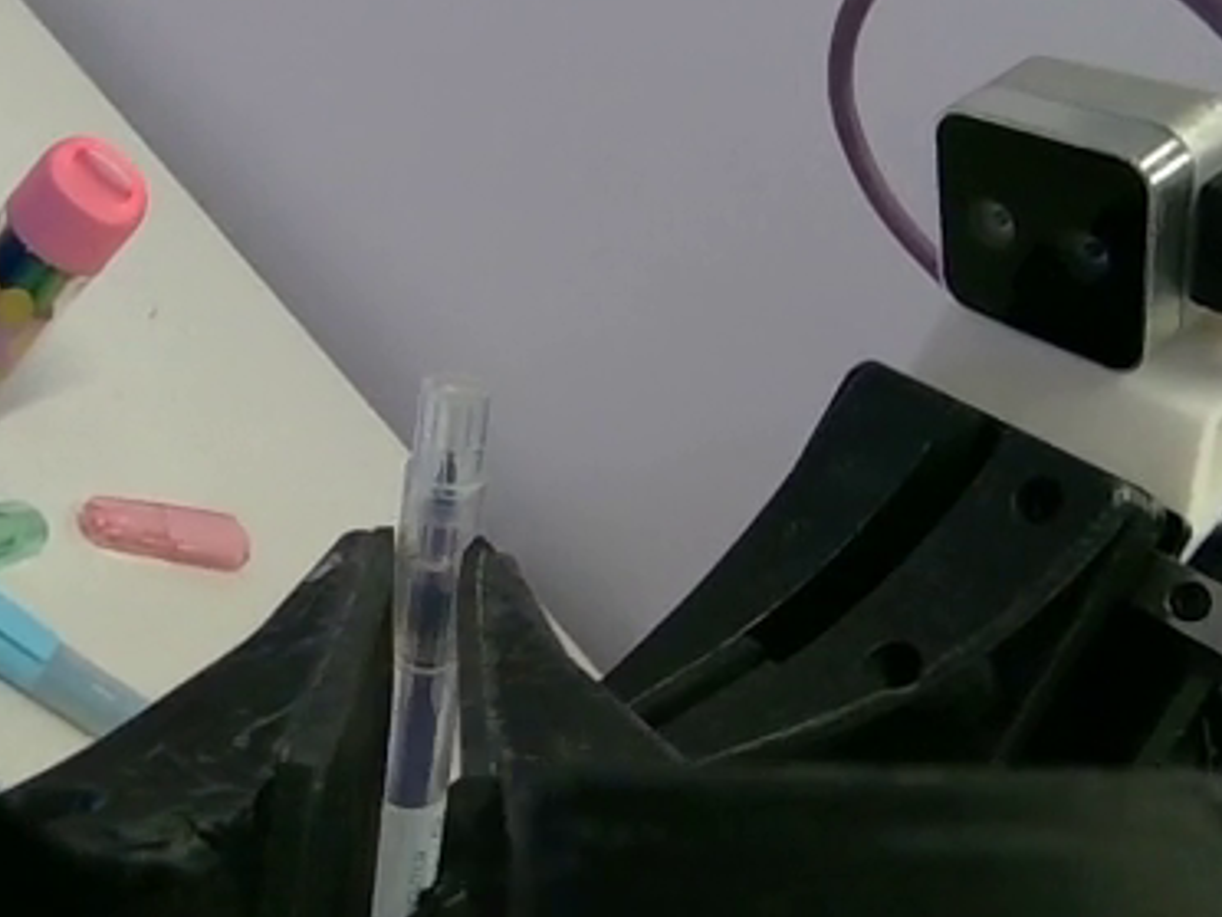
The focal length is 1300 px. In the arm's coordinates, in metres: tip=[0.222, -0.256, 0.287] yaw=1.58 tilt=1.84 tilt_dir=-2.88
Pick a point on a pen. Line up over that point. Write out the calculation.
Pen: pixel (441, 497)
Spot straight below the gripper: (420, 576)
Error right in the picture ≈ -0.006 m
Error up in the picture ≈ -0.001 m
Picture right, in the arm's axes = (cos(yaw), sin(yaw)) = (cos(1.58), sin(1.58)) = (-0.009, 1.000)
Picture up, in the arm's axes = (-sin(yaw), cos(yaw)) = (-1.000, -0.009)
Move = error right * picture right + error up * picture up = -0.006 * (-0.009, 1.000) + (-0.001) * (-1.000, -0.009) = (0.001, -0.006) m
New position = tip + move = (0.222, -0.256) + (0.001, -0.006) = (0.223, -0.262) m
Length of the move = sqrt(0.001^2 + (-0.006)^2) = 0.006 m
Lined up before moving (within 0.02 m)? 0.006 < 0.02, so yes
